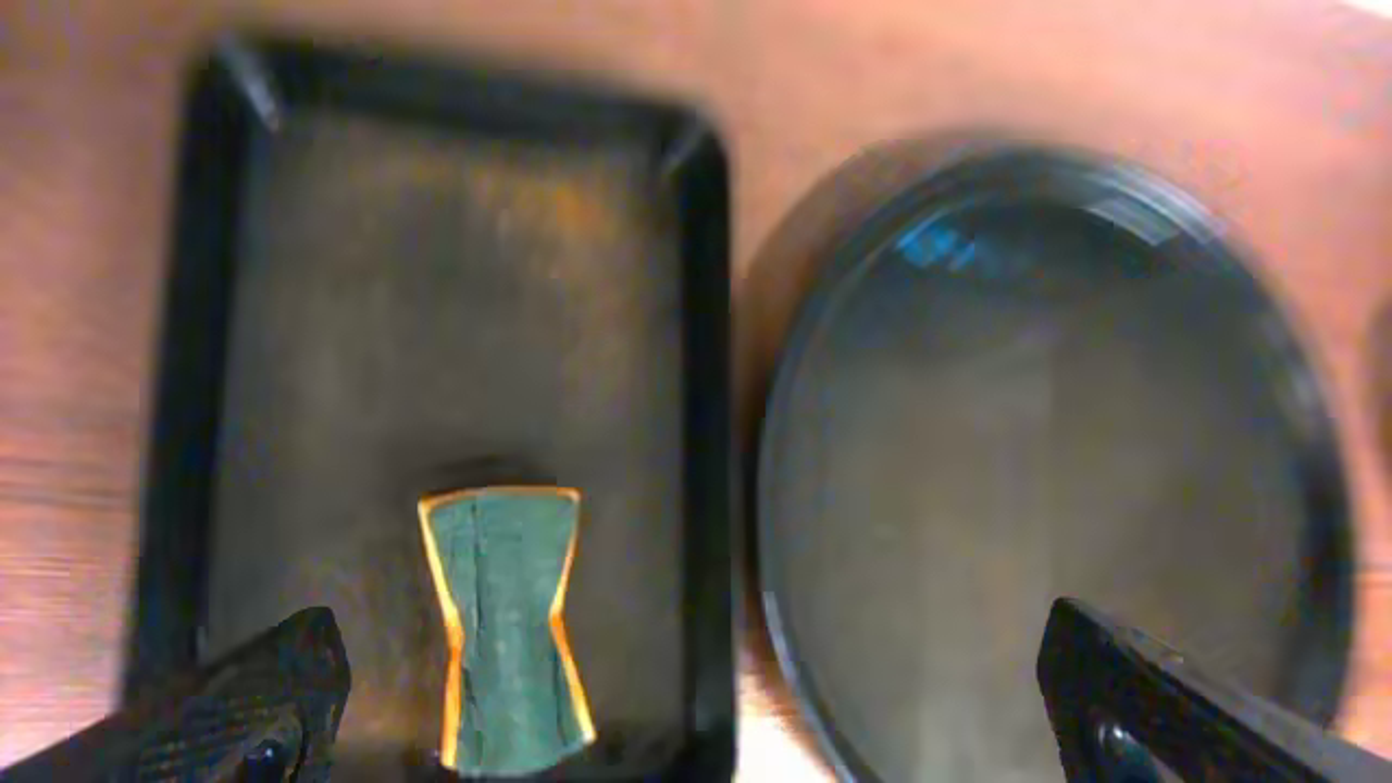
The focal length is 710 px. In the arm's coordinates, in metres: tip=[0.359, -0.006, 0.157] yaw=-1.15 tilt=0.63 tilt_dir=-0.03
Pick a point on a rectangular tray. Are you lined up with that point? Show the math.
Rectangular tray: at (446, 305)
Where the gripper would land if it went straight down: (559, 534)
Error right in the image ≈ -0.040 m
Error up in the image ≈ 0.080 m
Image right, in the arm's axes = (cos(yaw), sin(yaw)) = (cos(-1.15), sin(-1.15)) = (0.408, -0.913)
Image up, in the arm's axes = (-sin(yaw), cos(yaw)) = (0.913, 0.408)
Move = error right * image right + error up * image up = -0.040 * (0.408, -0.913) + 0.080 * (0.913, 0.408) = (0.057, 0.069) m
New position = tip + move = (0.359, -0.006) + (0.057, 0.069) = (0.416, 0.063) m
Length of the move = sqrt(0.057^2 + 0.069^2) = 0.089 m
Lined up (within 0.02 m)? 0.089 >= 0.02, so no
